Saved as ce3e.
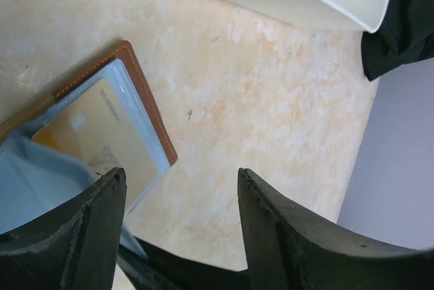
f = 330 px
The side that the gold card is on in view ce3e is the left.
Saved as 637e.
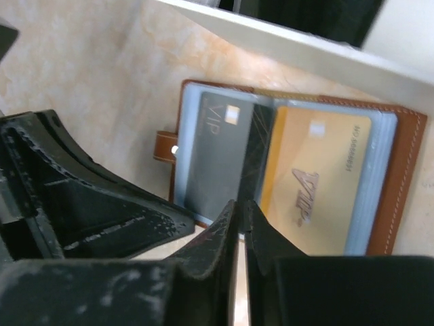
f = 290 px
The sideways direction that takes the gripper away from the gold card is left.
